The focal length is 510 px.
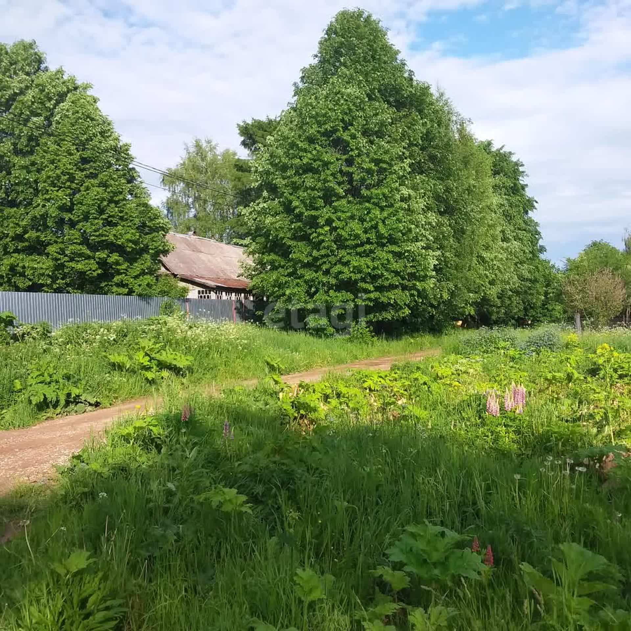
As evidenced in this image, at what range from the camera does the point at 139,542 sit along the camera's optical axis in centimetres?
291

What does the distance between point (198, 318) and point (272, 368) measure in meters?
8.75

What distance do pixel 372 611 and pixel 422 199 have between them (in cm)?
1860

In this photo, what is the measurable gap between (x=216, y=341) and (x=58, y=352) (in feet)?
11.2

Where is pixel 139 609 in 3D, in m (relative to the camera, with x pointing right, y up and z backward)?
(-0.84, -1.41, -2.44)

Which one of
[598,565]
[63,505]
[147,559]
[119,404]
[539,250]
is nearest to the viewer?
[598,565]

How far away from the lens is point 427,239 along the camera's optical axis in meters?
19.1

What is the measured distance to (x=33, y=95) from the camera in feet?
77.7

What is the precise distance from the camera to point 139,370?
28.7 ft

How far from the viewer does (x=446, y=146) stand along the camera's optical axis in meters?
22.5

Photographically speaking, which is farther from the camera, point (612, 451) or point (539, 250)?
point (539, 250)

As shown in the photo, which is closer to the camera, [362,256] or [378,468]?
[378,468]

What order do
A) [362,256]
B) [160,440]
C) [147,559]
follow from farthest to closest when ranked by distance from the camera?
1. [362,256]
2. [160,440]
3. [147,559]

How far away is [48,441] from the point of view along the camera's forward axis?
586 cm

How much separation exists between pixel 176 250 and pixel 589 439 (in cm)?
2719

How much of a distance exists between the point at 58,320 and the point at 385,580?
16.1 metres

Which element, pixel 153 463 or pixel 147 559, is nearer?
pixel 147 559

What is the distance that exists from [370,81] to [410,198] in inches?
210

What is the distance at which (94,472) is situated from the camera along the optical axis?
405cm

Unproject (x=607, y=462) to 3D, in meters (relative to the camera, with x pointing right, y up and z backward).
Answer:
(2.29, -1.15, -3.99)

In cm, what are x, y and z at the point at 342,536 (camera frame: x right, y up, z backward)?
(16, -127, -293)

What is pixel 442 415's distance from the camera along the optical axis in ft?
18.3

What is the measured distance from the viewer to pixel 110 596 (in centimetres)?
241
